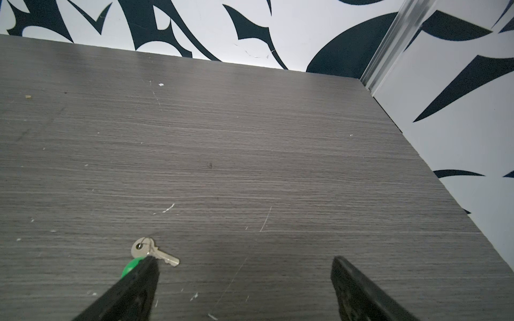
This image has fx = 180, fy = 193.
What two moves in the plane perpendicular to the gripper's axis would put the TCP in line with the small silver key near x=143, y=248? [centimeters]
The in-plane displacement from the gripper axis to the small silver key near x=143, y=248 amounts to 8.4 centimeters to the left and 3.4 centimeters down.
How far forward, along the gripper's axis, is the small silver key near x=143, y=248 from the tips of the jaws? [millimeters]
37 millimeters along the approach axis.
